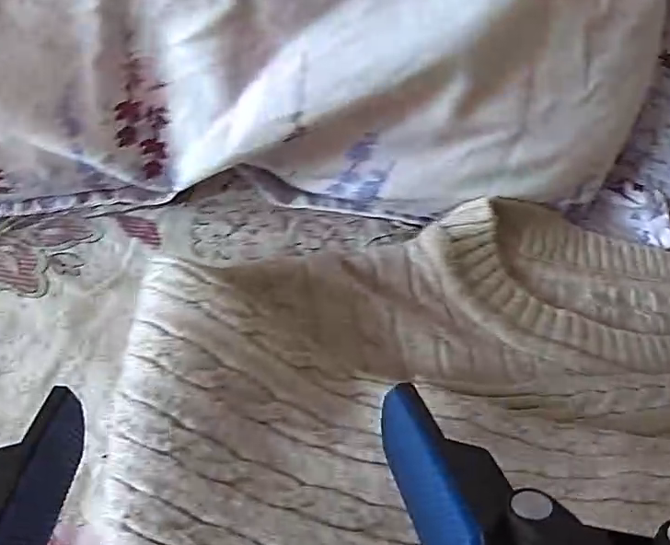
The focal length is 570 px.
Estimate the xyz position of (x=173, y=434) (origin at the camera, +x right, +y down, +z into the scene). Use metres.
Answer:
(-0.046, 0.048, 0.155)

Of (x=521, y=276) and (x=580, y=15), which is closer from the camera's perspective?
(x=580, y=15)

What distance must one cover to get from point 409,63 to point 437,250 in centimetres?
8.0

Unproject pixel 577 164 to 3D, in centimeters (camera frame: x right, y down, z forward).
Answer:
(10.6, -4.5, 22.5)

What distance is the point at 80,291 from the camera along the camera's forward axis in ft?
0.62

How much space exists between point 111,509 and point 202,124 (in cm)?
12.5

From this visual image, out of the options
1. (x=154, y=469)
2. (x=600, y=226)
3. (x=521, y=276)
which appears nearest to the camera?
(x=154, y=469)

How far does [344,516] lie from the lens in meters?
0.15

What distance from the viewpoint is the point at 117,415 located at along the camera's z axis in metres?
0.16

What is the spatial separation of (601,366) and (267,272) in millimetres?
142

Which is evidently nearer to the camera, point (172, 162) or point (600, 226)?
point (172, 162)

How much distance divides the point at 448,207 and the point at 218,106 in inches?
4.05

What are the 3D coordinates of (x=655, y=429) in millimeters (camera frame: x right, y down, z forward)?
(132, 63, 197)

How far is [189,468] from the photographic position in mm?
150

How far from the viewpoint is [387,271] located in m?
0.22

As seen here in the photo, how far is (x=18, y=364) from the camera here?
6.59 inches

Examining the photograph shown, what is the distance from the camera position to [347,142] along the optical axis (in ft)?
0.67

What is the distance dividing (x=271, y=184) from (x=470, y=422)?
0.421 ft

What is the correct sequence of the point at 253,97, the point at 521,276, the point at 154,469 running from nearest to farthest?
1. the point at 154,469
2. the point at 253,97
3. the point at 521,276

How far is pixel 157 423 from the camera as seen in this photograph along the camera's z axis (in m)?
0.16

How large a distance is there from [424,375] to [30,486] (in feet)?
0.46

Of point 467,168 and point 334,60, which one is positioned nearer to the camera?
point 334,60

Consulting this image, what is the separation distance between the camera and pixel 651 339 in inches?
9.15
